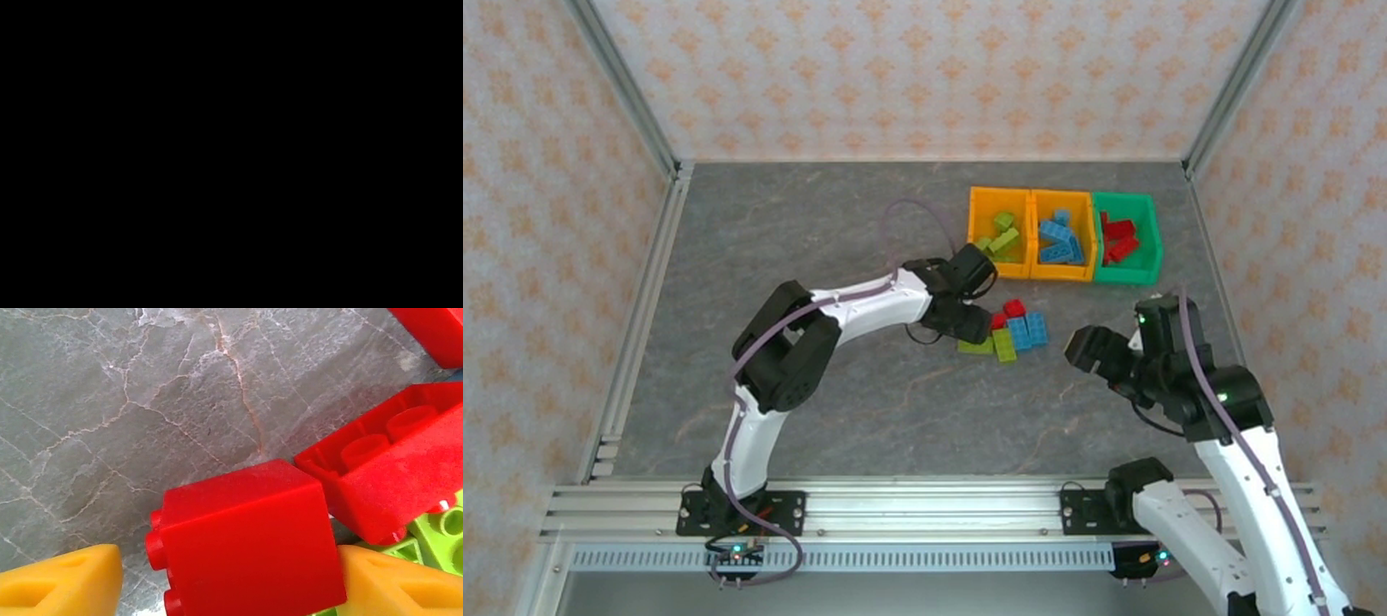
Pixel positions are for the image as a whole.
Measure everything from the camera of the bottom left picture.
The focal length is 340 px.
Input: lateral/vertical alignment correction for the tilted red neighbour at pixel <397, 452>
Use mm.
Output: To line the gripper up with the tilted red neighbour at pixel <397, 452>, it should move 41 mm right and 34 mm up.
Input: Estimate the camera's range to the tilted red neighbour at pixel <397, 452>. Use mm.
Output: In this image, the depth of the tilted red neighbour at pixel <397, 452> is roughly 80 mm.
